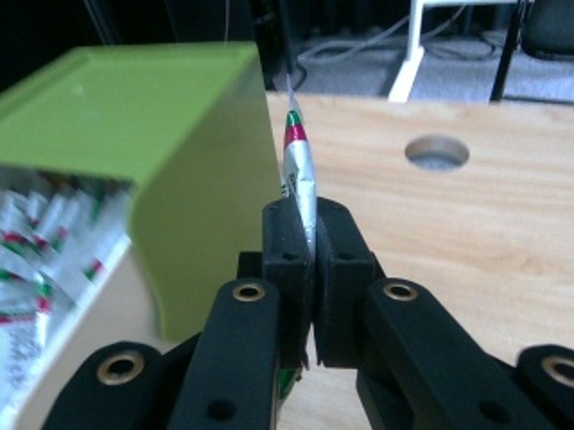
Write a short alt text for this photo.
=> A black robot gripper holds a thin packet upright beside a green box of similar packets on a wooden table.
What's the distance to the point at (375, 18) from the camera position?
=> around 184.2 centimeters
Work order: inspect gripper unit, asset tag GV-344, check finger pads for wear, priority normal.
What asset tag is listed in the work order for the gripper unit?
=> GV-344
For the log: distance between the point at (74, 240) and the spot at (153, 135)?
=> around 6.0 centimeters
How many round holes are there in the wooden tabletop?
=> One hole
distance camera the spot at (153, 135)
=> around 16.2 centimeters
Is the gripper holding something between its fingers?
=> Yes, it is holding a slim, shiny packet.
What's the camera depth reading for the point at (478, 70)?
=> around 156.3 centimeters
